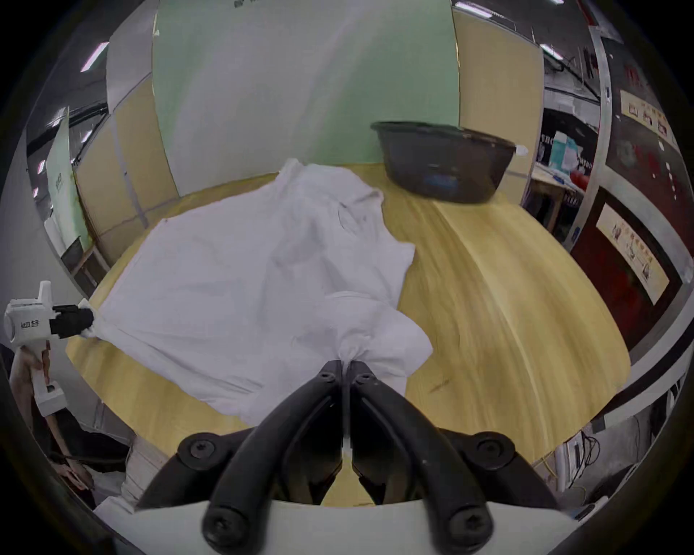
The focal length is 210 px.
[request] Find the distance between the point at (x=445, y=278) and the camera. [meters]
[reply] It's roughly 0.239 meters from the lens.
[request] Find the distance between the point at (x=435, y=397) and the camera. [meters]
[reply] It's roughly 0.146 meters from the lens.
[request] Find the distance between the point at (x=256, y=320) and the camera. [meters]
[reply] It's roughly 0.216 meters from the lens.
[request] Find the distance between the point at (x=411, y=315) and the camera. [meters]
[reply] It's roughly 0.207 meters from the lens.
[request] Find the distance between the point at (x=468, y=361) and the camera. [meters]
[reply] It's roughly 0.163 meters from the lens.
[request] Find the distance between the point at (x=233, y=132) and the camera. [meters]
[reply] It's roughly 0.535 meters from the lens.
